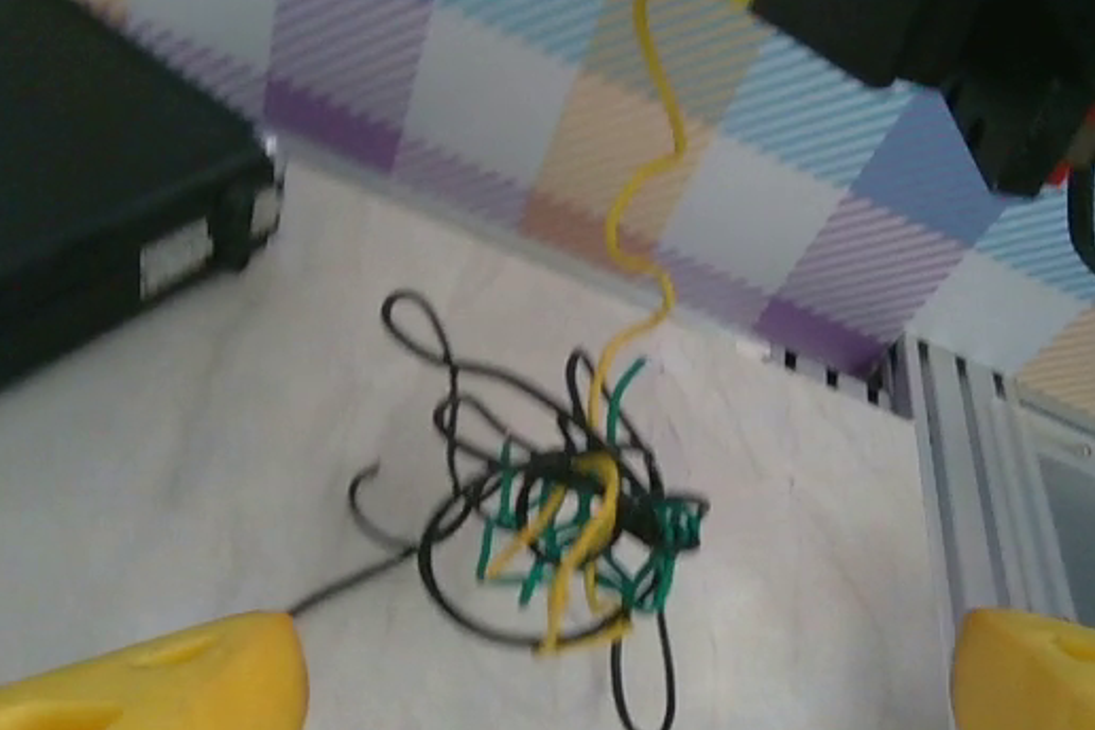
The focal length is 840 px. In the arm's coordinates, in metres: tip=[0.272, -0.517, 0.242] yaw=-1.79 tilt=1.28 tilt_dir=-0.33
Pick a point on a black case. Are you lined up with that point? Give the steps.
Black case: at (111, 187)
Going straight down, the gripper lands: below the picture
Error right in the picture ≈ -0.147 m
Error up in the picture ≈ 0.217 m
Picture right, in the arm's axes = (cos(yaw), sin(yaw)) = (cos(-1.79), sin(-1.79)) = (-0.217, -0.976)
Picture up, in the arm's axes = (-sin(yaw), cos(yaw)) = (0.976, -0.217)
Move = error right * picture right + error up * picture up = -0.147 * (-0.217, -0.976) + 0.217 * (0.976, -0.217) = (0.244, 0.096) m
New position = tip + move = (0.272, -0.517) + (0.244, 0.096) = (0.516, -0.421) m
Length of the move = sqrt(0.244^2 + 0.096^2) = 0.262 m
Lined up (within 0.02 m)? 0.262 >= 0.02, so no
